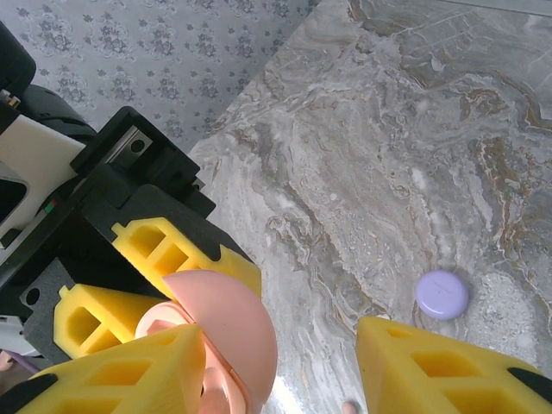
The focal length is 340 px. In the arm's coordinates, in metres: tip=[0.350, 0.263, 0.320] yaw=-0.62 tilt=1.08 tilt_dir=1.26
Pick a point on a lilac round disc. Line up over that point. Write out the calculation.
Lilac round disc: pixel (442, 292)
Going straight down, the gripper lands at: (443, 388)
Offset right in the image: about 0.023 m
Offset up in the image: about 0.081 m
Image right, in the arm's axes = (cos(yaw), sin(yaw)) = (cos(-0.62), sin(-0.62)) = (0.814, -0.581)
Image up, in the arm's axes = (-sin(yaw), cos(yaw)) = (0.581, 0.814)
Move = offset right * image right + offset up * image up = 0.023 * (0.814, -0.581) + 0.081 * (0.581, 0.814) = (0.066, 0.053) m
New position = tip + move = (0.350, 0.263) + (0.066, 0.053) = (0.416, 0.316) m
Distance to move = sqrt(0.066^2 + 0.053^2) = 0.085 m
Lined up already (within 0.02 m)? 0.085 >= 0.02, so no
